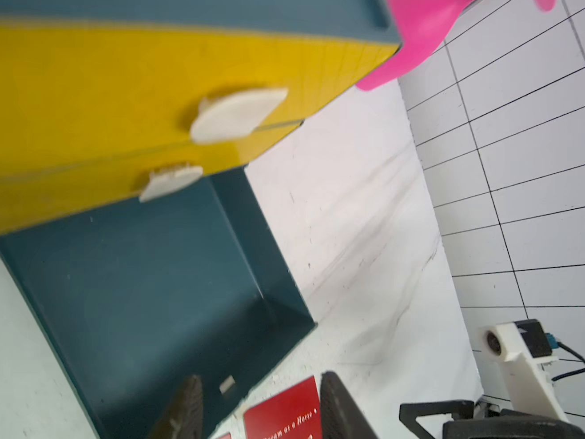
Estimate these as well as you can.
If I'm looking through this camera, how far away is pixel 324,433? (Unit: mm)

around 89 millimeters

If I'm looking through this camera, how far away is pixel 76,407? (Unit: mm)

around 202 millimeters

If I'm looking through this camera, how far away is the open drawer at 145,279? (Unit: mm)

around 247 millimeters

